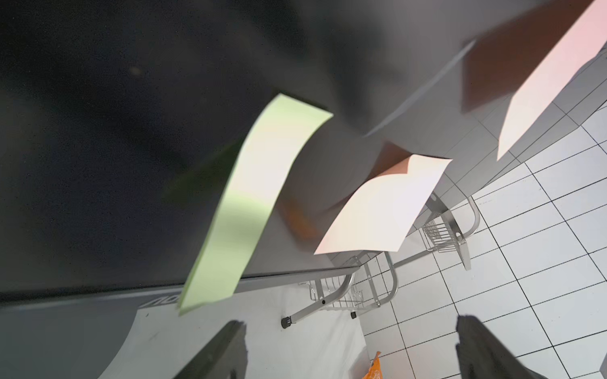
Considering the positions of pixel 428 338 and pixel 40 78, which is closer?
pixel 40 78

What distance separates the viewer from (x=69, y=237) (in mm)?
78

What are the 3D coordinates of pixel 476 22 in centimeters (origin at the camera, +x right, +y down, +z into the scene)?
(5.0, -4.5, 7.0)

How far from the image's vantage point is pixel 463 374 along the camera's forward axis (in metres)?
0.087

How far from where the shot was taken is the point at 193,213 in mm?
93

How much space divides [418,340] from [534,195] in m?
0.475

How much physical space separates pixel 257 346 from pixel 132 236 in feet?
1.324

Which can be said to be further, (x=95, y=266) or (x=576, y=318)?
(x=576, y=318)

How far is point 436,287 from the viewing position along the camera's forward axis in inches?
28.47

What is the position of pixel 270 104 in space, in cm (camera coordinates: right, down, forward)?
(-0.8, -1.9, 6.6)

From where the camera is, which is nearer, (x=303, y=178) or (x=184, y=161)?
(x=184, y=161)

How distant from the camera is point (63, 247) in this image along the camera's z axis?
0.080 m

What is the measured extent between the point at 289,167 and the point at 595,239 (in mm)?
834

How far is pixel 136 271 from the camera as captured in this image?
10.9 cm

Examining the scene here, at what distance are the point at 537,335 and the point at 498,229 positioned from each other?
0.236m

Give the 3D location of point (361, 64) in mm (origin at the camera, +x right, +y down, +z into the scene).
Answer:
(15, -31, 67)

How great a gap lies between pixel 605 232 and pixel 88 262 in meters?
0.893

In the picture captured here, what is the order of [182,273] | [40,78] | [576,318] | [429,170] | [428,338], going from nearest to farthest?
[40,78] < [182,273] < [429,170] < [576,318] < [428,338]

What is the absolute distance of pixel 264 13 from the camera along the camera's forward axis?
0.048 metres

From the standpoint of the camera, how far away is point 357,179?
12.9cm

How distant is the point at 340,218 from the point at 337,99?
0.299 feet

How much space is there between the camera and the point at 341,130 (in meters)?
0.088

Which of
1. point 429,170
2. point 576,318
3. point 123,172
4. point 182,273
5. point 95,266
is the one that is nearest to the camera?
point 123,172
